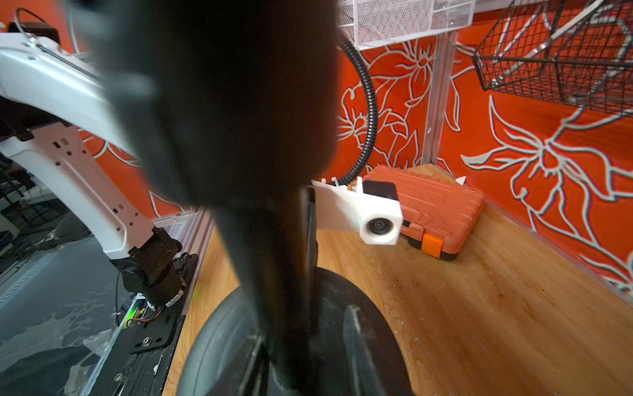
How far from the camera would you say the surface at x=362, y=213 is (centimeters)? Approximately 19.8 cm
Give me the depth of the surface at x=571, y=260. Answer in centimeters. Approximately 40.5 cm
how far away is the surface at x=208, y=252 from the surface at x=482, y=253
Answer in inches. Approximately 24.1 in
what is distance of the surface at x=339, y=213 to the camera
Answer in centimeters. Approximately 20.1 cm
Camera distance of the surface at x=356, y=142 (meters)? Approximately 0.718 m
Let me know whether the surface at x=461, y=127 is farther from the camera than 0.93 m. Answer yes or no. No
